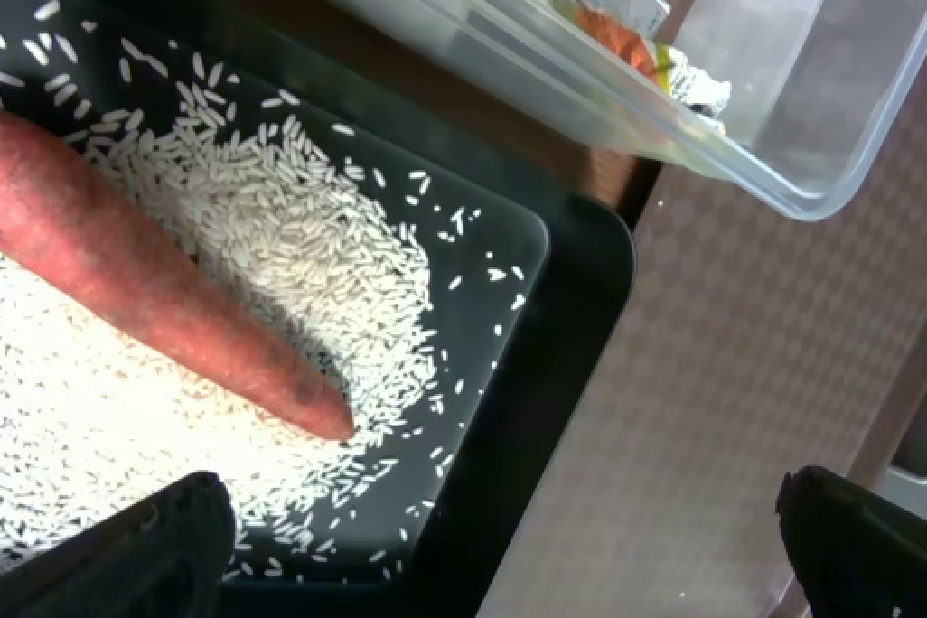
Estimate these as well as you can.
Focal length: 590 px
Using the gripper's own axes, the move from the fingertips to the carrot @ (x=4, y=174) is 0.106m to the left, 0.040m up and 0.052m forward.
